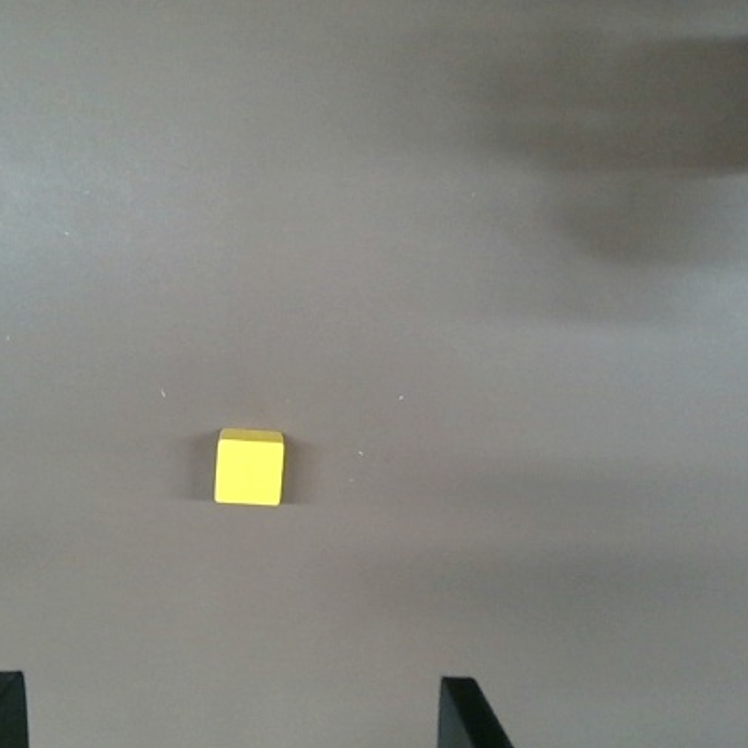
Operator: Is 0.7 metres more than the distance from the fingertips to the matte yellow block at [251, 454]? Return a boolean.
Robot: true
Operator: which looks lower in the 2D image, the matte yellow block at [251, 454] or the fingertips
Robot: the fingertips
